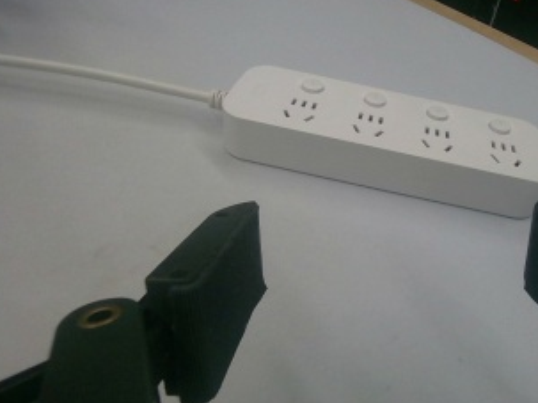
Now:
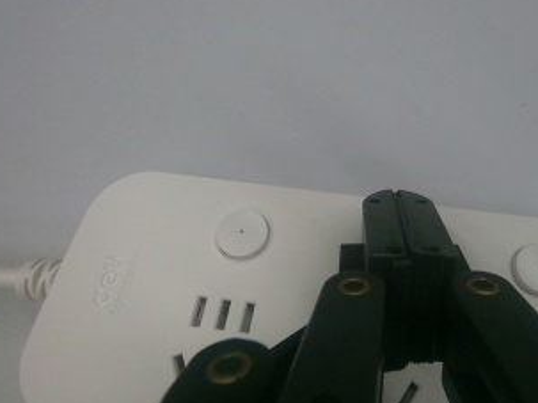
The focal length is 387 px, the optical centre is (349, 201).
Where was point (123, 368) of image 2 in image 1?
[263, 110]
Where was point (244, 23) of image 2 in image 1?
[304, 48]
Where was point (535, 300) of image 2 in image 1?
[435, 120]
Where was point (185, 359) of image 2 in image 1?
[289, 111]
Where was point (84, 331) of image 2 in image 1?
[246, 99]
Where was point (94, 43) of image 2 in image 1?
[226, 44]
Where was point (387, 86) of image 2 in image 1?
[377, 80]
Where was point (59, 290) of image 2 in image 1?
[235, 89]
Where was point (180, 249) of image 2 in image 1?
[286, 86]
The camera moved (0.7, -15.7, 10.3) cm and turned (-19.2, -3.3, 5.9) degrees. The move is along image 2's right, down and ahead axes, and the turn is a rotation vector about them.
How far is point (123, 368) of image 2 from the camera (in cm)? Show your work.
Same point in image 1: (263, 110)
Lens distortion: small
Without the rotation = (263, 110) rotated by (19.2, 3.3, -5.9) degrees = (258, -32)
Shift in y = -32 − 368 = -400 px
Pixels from centre = -32 − 201 = -233 px
Depth = (focal length × move down − pixels from centre × move ahead) / shift = (387 × (-15.7) − (-233) × 10.3) / (-400) = (-6075.9 − (-2399.9)) / (-400) = -3676 / (-400) = 9.2 cm
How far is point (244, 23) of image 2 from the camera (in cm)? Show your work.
Same point in image 1: (304, 48)
Lens distortion: small
Without the rotation = (304, 48) rotated by (19.2, 3.3, -5.9) degrees = (293, -124)
Shift in y = -124 − 23 = -147 px
Pixels from centre = -124 − 201 = -325 px
Depth = (focal length × move down − pixels from centre × move ahead) / shift = (387 × (-15.7) − (-325) × 10.3) / (-147) = (-6075.9 − (-3347.5)) / (-147) = -2728.4 / (-147) = 18.6 cm
